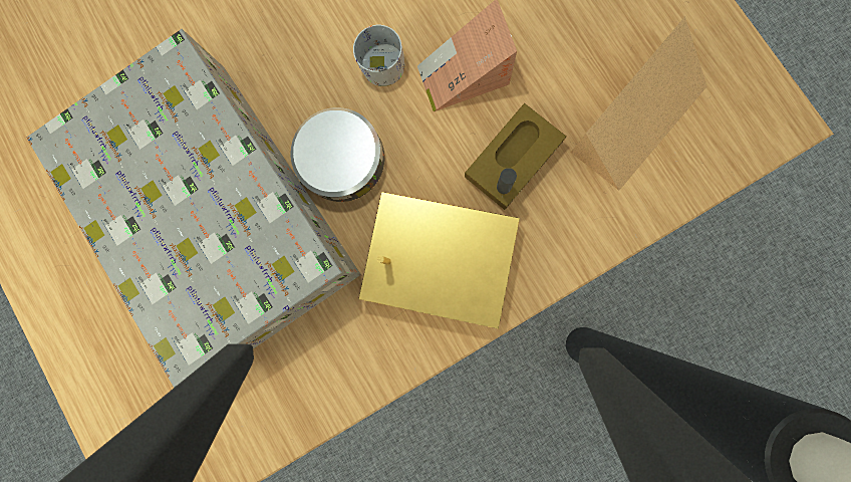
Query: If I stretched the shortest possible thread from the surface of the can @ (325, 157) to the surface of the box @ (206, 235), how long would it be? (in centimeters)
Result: around 0.5 cm
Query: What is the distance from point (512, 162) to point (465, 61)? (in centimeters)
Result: around 10.2 cm
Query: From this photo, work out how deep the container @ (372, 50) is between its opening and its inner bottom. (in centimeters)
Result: around 3.3 cm
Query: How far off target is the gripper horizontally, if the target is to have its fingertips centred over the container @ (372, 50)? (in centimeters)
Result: around 24.7 cm
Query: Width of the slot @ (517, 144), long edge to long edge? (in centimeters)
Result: around 2.2 cm
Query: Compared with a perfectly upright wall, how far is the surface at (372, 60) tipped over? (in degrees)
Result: around 90°
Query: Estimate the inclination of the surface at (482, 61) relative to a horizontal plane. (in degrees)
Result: around 42°
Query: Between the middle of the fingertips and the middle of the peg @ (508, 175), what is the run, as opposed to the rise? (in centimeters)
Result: around 12.1 cm
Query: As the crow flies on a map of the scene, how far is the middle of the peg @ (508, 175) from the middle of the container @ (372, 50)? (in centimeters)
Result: around 17.3 cm
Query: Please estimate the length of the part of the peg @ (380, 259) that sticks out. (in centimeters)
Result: around 4.1 cm
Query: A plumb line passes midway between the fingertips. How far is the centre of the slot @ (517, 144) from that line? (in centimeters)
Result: around 16.3 cm
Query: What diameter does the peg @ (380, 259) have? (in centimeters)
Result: around 0.6 cm
